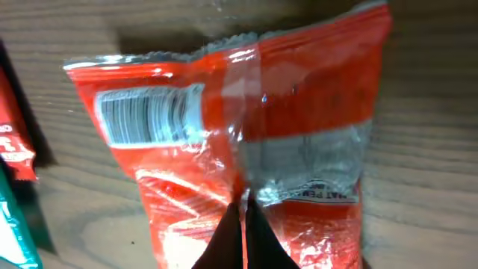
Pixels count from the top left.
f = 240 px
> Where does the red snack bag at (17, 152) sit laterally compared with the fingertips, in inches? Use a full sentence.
I need to move sideways to line up with the red snack bag at (17, 152), and the move is 5.0 in to the left.
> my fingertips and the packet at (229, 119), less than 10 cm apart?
Yes
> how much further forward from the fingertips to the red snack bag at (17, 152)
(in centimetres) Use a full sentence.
The red snack bag at (17, 152) lies ahead of the gripper tips, along the gripper axis, by 4.9 cm.
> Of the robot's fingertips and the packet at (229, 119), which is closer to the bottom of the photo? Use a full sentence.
The robot's fingertips are closer to the bottom edge than the packet at (229, 119).
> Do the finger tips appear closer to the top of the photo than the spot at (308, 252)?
Yes.
